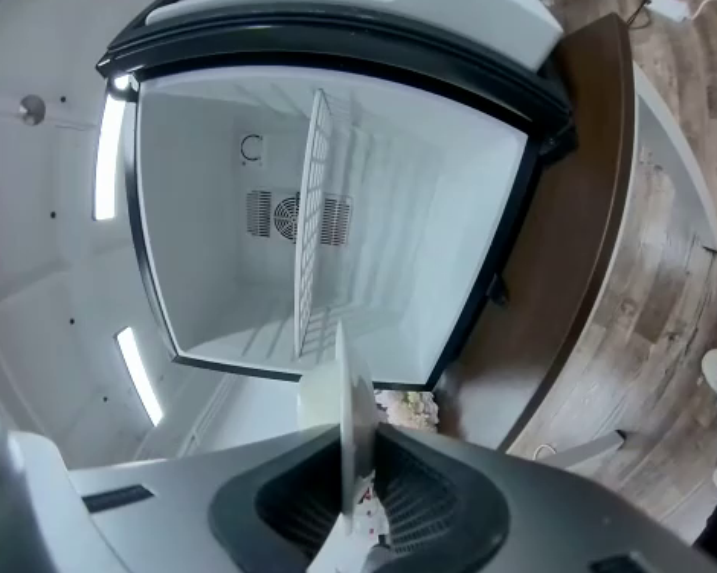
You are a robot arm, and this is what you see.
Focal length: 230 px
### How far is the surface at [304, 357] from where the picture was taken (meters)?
Somewhere near 0.360 meters.

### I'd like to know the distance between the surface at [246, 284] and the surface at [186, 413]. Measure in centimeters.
That's roughly 406.5 centimeters.

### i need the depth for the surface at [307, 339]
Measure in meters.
I'd estimate 0.398 meters.

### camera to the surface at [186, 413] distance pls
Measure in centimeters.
It's about 293.5 centimeters away.

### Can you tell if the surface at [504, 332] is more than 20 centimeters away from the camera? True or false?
True.

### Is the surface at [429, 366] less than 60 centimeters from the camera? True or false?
True.

